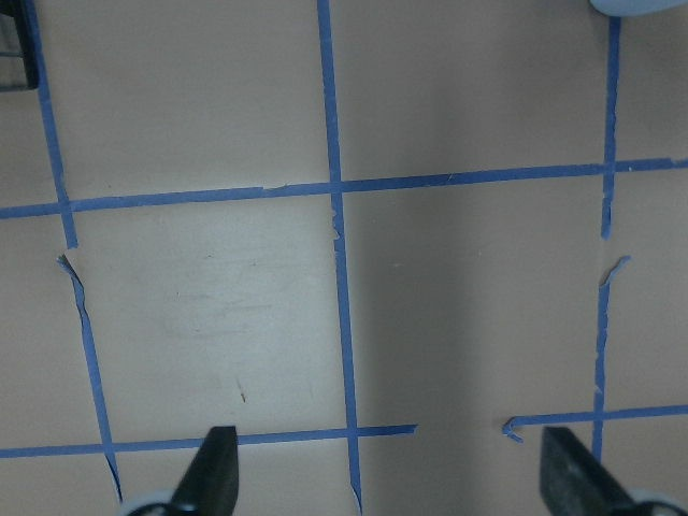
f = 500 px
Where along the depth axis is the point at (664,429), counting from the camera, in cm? Roughly 48.9cm.
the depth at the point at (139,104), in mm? The camera is 422mm from the point at (139,104).
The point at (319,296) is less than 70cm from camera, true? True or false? True
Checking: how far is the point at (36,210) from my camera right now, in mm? 440mm or so.
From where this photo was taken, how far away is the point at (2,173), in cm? About 43.3cm from the camera.
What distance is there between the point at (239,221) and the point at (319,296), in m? Approximately 0.099m.
